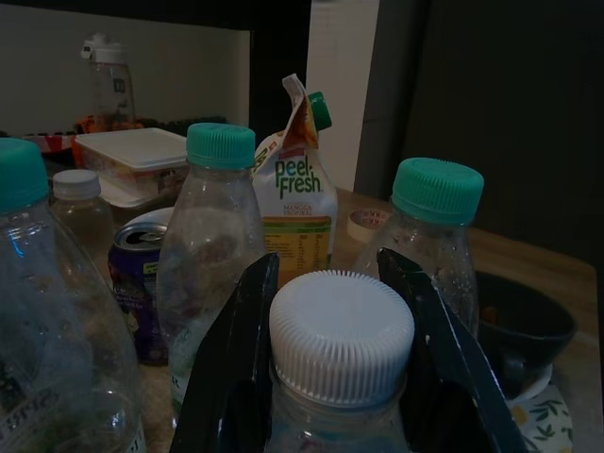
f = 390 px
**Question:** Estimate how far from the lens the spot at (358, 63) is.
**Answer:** 777 millimeters

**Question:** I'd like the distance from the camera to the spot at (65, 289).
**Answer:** 125 millimeters

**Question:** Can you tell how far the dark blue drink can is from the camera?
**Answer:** 260 millimeters

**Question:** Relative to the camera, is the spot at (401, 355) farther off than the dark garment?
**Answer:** Can't see any dark garment

